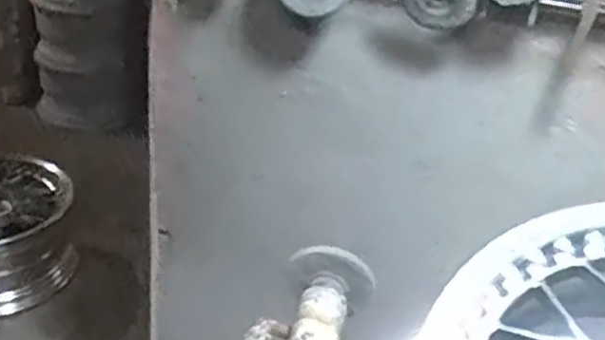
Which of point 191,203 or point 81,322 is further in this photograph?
point 81,322

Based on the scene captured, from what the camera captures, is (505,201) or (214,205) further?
(214,205)

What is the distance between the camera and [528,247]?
2.452ft

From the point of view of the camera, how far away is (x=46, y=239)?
188.5cm

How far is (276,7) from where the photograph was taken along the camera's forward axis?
96.3 centimetres

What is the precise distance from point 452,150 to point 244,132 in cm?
29.3

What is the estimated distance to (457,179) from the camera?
102.4 centimetres

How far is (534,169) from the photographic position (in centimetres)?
97.9

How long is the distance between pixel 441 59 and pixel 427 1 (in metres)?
0.12

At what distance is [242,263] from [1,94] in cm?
165.8

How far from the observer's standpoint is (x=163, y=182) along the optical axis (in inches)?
45.25

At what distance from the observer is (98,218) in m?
2.02

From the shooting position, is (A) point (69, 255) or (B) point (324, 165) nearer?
(B) point (324, 165)

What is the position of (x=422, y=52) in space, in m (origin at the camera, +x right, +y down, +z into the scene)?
(0.156, -0.153, 0.980)

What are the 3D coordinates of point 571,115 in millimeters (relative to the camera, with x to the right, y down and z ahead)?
(327, -67, 936)

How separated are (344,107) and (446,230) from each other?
0.22 m

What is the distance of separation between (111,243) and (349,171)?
43.02 inches

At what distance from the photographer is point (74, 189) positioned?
209.1 centimetres

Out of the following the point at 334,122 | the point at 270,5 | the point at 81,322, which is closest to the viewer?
the point at 270,5

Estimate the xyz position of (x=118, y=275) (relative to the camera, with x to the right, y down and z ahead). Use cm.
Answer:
(-47.0, 27.1, 189.5)

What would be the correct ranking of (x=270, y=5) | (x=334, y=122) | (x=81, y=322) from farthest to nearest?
(x=81, y=322), (x=334, y=122), (x=270, y=5)

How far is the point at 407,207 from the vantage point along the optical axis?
106.2 centimetres

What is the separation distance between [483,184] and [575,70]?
0.633 ft
